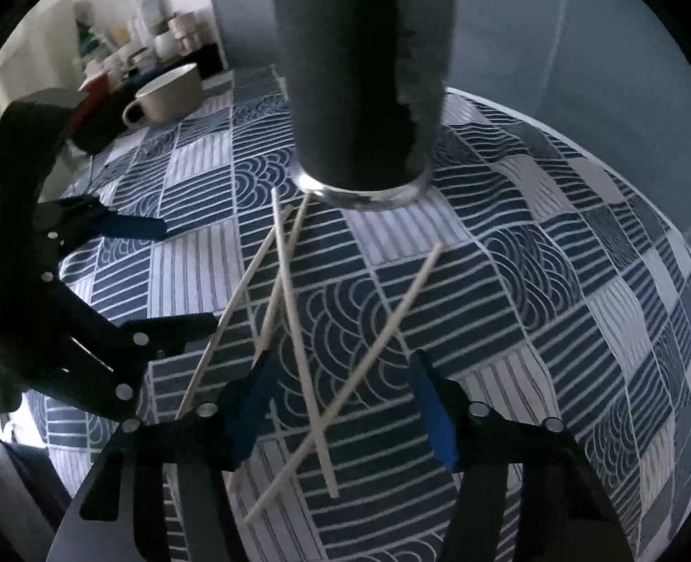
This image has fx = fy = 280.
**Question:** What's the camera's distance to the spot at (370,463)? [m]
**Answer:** 0.111

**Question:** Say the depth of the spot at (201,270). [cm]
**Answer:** 16.7

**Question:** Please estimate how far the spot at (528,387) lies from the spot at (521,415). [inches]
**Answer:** 0.7

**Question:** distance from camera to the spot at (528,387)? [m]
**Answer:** 0.123

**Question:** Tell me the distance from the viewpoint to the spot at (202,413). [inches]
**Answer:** 2.8

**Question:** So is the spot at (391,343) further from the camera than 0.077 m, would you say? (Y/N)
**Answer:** Y

